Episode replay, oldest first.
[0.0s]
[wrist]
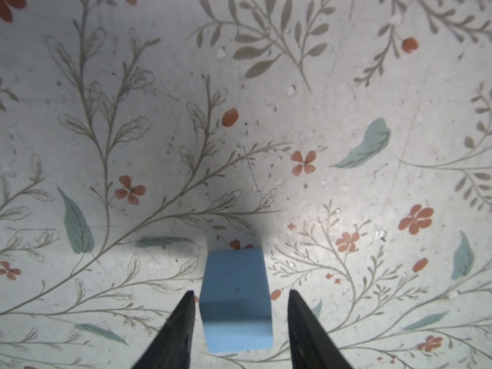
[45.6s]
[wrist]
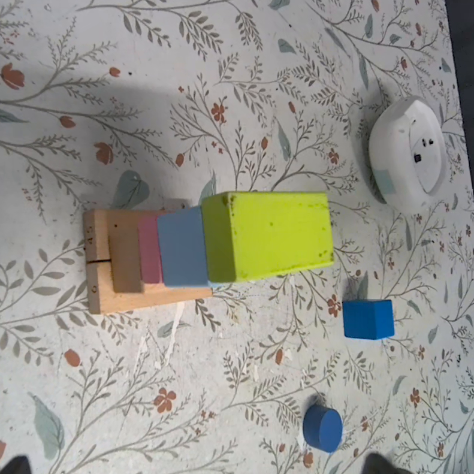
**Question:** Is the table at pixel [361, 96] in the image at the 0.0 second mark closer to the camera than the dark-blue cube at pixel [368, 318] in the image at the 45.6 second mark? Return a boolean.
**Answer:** True

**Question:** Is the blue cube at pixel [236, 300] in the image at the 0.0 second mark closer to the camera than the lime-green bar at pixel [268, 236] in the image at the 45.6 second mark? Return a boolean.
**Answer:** True

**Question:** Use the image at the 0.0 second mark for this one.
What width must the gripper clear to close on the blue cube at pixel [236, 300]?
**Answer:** 2.9 cm.

